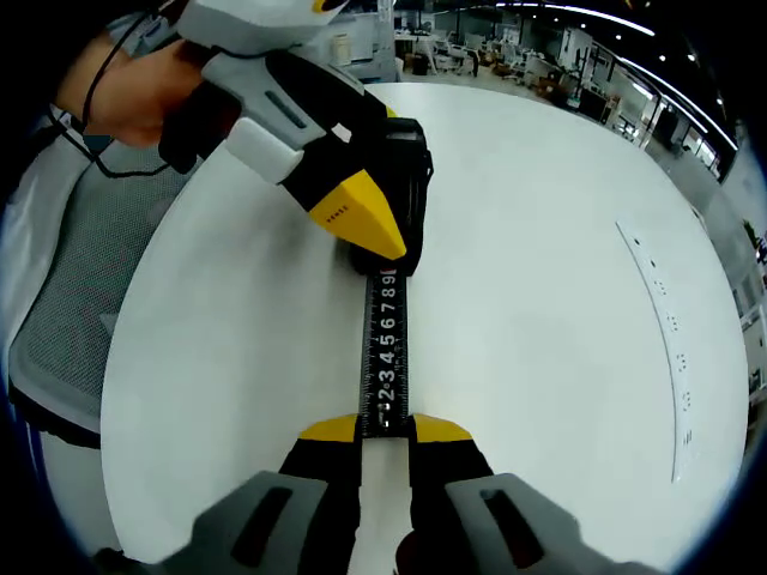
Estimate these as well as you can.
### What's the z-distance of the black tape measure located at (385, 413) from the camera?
11.4 cm

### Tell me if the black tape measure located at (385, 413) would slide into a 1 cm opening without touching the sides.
no

